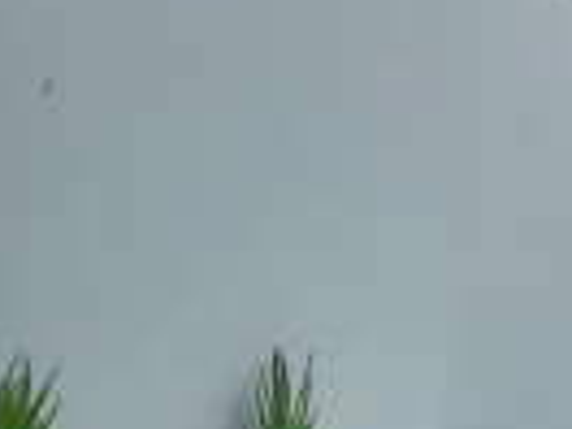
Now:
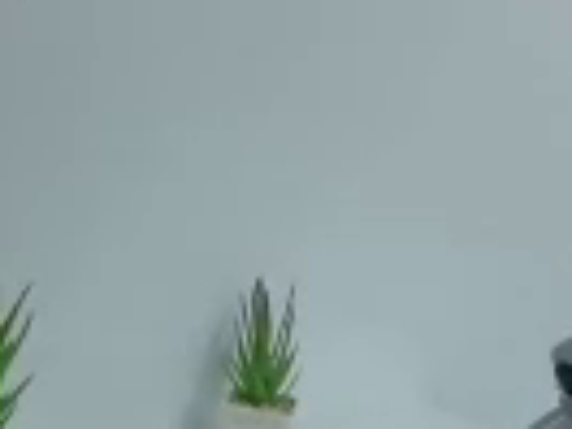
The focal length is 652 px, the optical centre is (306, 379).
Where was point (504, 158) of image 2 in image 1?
[517, 215]
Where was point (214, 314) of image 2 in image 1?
[234, 384]
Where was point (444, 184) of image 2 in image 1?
[457, 245]
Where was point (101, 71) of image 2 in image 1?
[122, 159]
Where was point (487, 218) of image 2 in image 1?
[502, 275]
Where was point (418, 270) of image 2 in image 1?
[434, 330]
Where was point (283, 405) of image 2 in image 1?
out of view
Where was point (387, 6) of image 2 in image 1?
[395, 78]
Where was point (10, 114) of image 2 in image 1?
[37, 204]
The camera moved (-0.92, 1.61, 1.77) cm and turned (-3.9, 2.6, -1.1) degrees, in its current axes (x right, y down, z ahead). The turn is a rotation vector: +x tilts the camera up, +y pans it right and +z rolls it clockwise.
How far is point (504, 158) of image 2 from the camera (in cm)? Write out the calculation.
In image 1: (517, 215)
Lens distortion: too large to triangulate
Estimated depth ≈ 70.5 cm
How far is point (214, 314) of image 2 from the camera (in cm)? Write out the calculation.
In image 1: (234, 384)
Lens distortion: small
Without the rotation = (234, 384) rotated by (3.9, -2.6, 1.1) degrees = (204, 338)
Disparity in y = 338 − 314 = 24 px
Pixels from centre = 338 − 379 = -41 px
Depth = (focal length × move down − pixels from centre × move ahead) / disparity = (652 × 1.61 − (-41) × 1.77) / 24 = (1049.72 − (-72.57)) / 24 = 1122.29 / 24 = 46.8 cm
